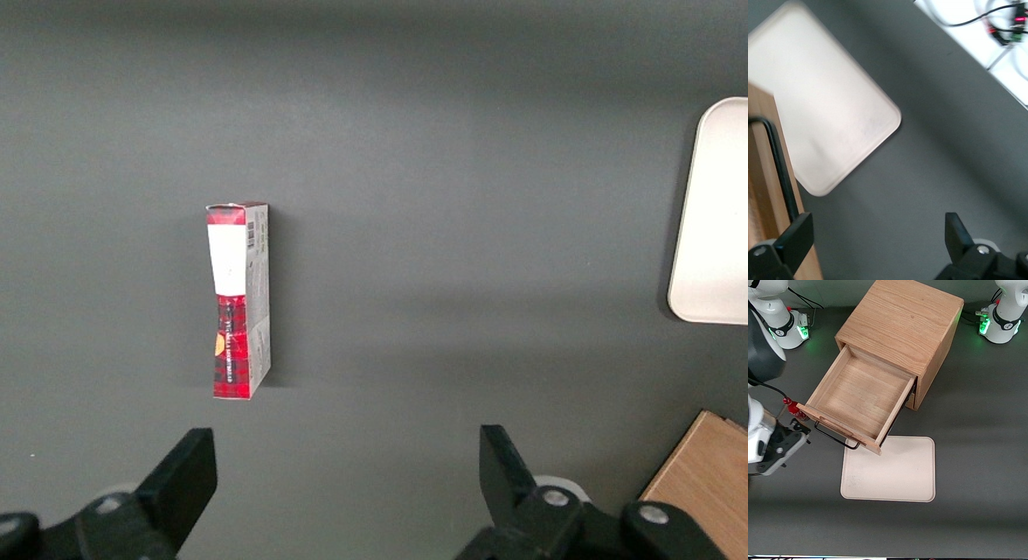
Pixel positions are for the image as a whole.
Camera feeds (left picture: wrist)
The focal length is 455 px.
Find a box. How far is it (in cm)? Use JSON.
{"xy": [240, 296], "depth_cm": 45.2}
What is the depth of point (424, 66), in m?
0.497
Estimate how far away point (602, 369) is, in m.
0.571
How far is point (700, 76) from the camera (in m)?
0.500
